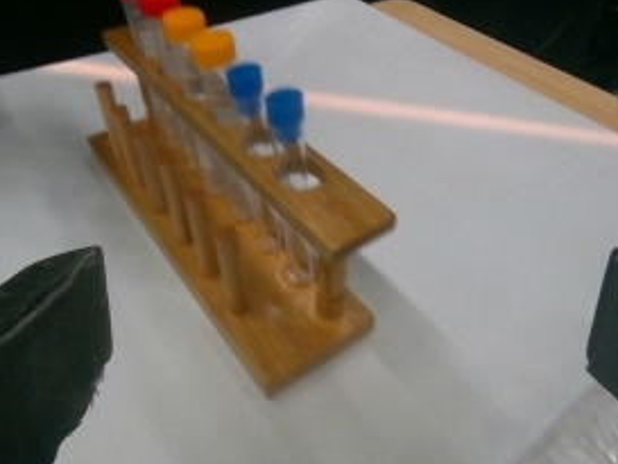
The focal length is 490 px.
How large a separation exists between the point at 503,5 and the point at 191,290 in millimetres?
1516

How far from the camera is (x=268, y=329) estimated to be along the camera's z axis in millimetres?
247

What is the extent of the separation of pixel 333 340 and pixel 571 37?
1.540 m

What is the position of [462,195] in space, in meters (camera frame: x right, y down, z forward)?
(0.108, -0.025, 0.347)

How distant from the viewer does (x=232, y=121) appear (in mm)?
247

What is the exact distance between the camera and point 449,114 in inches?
16.67

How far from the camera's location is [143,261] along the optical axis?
0.967 feet

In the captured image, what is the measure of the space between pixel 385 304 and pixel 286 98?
0.440 ft

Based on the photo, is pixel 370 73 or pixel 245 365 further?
pixel 370 73

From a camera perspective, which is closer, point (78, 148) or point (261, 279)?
point (261, 279)

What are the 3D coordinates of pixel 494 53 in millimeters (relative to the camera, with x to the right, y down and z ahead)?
(207, -200, 555)

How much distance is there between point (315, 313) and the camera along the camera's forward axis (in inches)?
10.00

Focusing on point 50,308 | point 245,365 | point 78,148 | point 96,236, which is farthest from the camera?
point 78,148

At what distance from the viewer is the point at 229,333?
0.802 feet

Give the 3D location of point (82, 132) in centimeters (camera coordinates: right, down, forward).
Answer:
(-18.1, -7.9, 38.8)

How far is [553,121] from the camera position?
0.420 metres

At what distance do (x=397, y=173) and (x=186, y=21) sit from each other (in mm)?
185

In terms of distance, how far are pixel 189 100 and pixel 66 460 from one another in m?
0.185

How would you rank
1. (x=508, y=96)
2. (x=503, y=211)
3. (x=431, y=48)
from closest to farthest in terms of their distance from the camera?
(x=503, y=211)
(x=508, y=96)
(x=431, y=48)

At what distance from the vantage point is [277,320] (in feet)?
0.821

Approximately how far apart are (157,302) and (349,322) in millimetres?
109

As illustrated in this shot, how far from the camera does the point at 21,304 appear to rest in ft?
0.210
